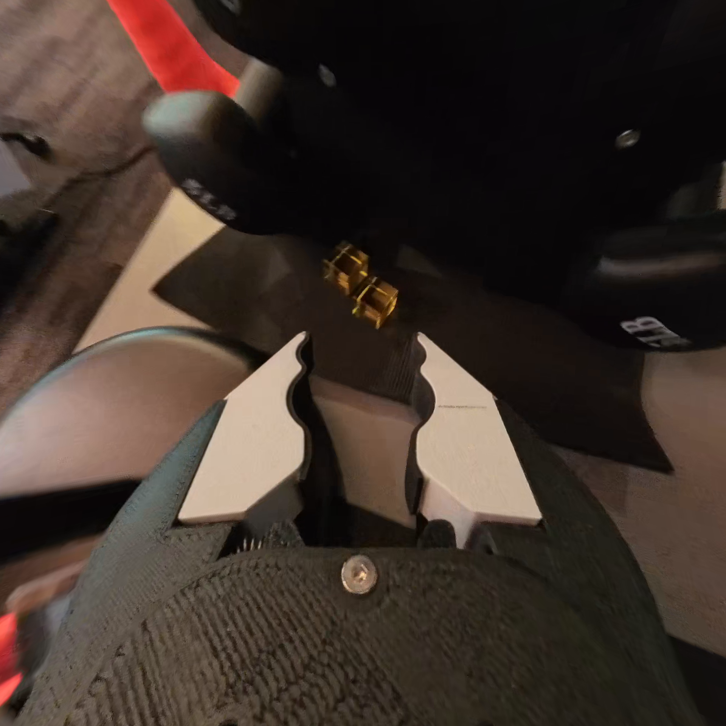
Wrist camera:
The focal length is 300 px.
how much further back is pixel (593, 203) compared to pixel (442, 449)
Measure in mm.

74

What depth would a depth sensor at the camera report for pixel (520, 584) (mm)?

49

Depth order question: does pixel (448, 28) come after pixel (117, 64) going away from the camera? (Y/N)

N.

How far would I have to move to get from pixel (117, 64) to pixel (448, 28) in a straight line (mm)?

2127

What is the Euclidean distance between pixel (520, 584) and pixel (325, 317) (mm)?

209

